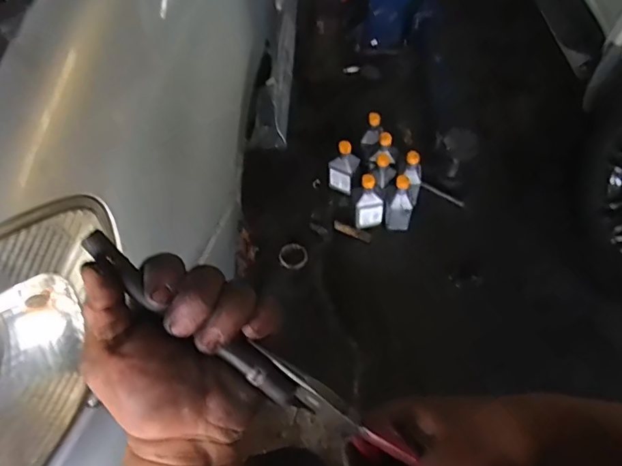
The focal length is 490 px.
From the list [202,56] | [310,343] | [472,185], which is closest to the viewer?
[202,56]

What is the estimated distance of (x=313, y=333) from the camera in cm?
157.9

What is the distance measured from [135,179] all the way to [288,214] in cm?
114.0

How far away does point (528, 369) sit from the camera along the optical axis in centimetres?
172.7

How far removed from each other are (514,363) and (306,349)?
2.559ft

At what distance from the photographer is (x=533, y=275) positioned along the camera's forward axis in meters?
1.70

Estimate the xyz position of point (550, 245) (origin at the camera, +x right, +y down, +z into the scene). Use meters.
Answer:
(0.820, 0.043, 1.685)

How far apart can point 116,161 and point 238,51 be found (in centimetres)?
24.1

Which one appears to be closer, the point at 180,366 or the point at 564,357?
the point at 180,366

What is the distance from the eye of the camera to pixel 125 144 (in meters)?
0.58

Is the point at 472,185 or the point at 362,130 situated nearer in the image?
the point at 472,185

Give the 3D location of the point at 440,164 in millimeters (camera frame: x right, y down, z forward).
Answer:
(478, -252, 1808)

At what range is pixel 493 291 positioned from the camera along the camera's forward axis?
1783 millimetres

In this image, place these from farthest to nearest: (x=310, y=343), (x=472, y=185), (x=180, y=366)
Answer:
(x=472, y=185) > (x=310, y=343) > (x=180, y=366)

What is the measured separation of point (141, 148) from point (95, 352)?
368 millimetres

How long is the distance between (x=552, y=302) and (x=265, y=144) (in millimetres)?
1097

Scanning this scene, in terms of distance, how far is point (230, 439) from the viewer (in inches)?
11.34

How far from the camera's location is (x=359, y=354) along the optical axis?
5.103 ft

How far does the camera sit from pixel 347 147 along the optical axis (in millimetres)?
1706

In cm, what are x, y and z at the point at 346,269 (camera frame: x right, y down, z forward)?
(12.4, 12.7, 170.6)

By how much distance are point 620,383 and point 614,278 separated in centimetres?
32.9

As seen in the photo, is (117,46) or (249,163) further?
(249,163)

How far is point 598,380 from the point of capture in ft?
5.22
